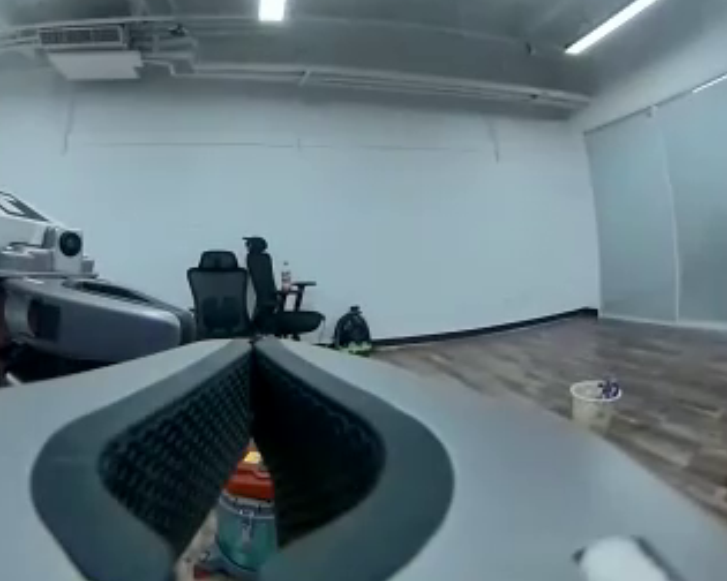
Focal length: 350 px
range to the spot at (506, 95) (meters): 4.06
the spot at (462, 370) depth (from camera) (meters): 3.41
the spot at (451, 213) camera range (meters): 4.26
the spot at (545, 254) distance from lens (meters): 4.75
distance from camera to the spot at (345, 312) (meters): 3.98
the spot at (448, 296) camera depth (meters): 4.36
